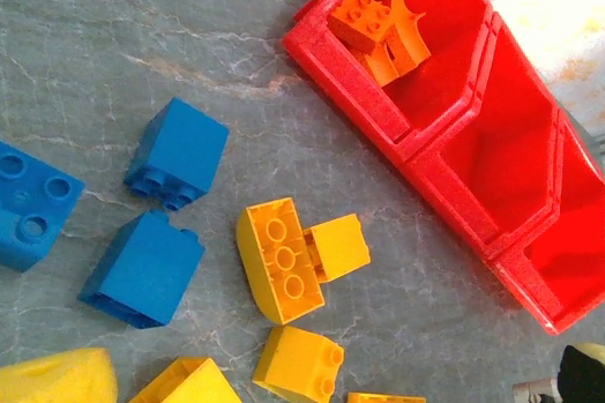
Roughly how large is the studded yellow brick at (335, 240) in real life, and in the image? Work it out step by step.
Physical span ≈ 3.2 cm
Opposite edges: (329, 221), (346, 273)
Span in the image = sqrt((346 - 329)^2 + (273 - 221)^2) = 55 px
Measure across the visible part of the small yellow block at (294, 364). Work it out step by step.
Physical span ≈ 4.0 cm
Opposite edges: (263, 354), (335, 378)
Span in the image = sqrt((335 - 263)^2 + (378 - 354)^2) = 76 px
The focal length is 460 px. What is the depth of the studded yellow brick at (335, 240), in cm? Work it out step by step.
Depth = focal length * physical span / span in the image = 460 * 3.2 / 55 = 26.8 cm
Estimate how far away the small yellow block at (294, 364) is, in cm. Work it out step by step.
Depth = focal length * physical span / span in the image = 460 * 4.0 / 76 = 24.2 cm
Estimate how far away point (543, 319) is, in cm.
41.3
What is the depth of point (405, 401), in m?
0.296
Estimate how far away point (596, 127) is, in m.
0.805
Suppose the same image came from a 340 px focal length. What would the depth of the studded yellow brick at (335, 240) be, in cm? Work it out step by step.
Depth = focal length * physical span / span in the image = 340 * 3.2 / 55 = 19.8 cm
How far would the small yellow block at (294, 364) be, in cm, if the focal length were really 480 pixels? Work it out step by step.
Depth = focal length * physical span / span in the image = 480 * 4.0 / 76 = 25.3 cm
